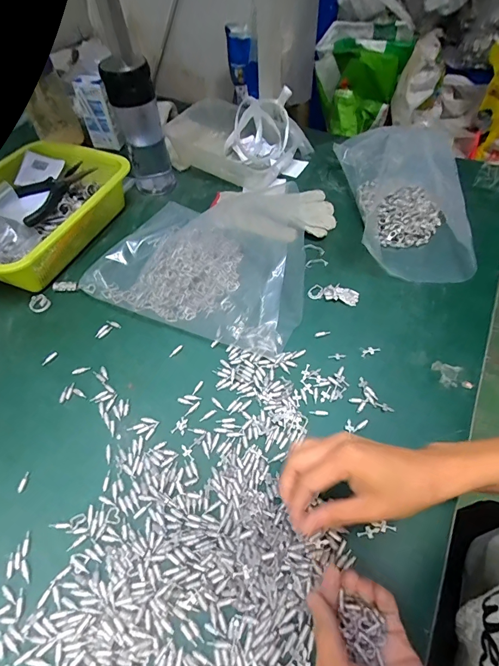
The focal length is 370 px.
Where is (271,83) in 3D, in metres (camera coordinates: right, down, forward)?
(0.041, -0.434, 0.672)

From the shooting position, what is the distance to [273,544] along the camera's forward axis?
31.2 centimetres

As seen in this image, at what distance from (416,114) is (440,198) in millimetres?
1024

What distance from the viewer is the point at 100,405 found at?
16.52 inches

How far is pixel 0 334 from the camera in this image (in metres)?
0.500

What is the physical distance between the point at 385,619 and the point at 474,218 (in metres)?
0.527

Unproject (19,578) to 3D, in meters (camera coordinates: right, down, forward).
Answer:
(-0.198, 0.212, 0.323)

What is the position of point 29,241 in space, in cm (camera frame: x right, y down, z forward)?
(-31.3, -12.9, 55.5)

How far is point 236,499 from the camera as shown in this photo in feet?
1.123

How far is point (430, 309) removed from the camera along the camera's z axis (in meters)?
0.474

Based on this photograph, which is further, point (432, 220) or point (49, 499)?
point (432, 220)

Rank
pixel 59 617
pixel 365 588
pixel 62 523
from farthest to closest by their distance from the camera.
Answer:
pixel 62 523, pixel 59 617, pixel 365 588

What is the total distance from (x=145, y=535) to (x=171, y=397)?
14.1 cm

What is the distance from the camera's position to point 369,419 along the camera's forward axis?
1.269ft

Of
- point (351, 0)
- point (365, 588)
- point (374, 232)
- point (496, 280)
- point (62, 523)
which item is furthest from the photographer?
point (351, 0)

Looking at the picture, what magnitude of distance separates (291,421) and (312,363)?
79mm

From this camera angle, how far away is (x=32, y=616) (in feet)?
0.997

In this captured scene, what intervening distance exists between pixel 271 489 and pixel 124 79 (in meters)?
0.577

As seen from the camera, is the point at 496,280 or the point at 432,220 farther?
the point at 432,220

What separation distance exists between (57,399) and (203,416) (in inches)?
6.68

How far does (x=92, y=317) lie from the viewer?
0.502 meters

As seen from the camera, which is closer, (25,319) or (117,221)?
(25,319)

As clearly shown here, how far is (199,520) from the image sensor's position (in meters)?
0.338
